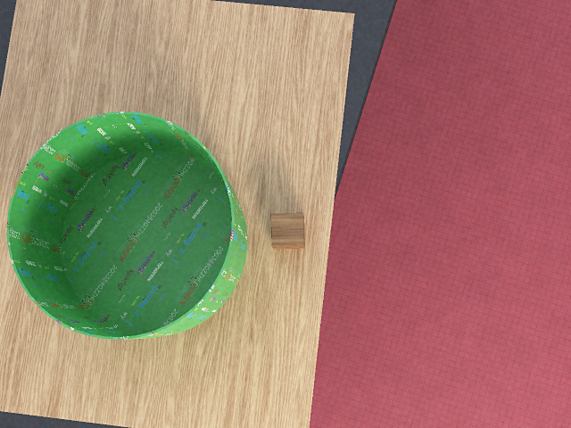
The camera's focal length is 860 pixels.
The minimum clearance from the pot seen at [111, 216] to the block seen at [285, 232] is 1 inch.
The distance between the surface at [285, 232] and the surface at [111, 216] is 8 inches.
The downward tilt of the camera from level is 81 degrees.
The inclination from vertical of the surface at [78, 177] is 2 degrees.
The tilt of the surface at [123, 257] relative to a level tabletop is 0 degrees.
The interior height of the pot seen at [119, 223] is 6 inches.
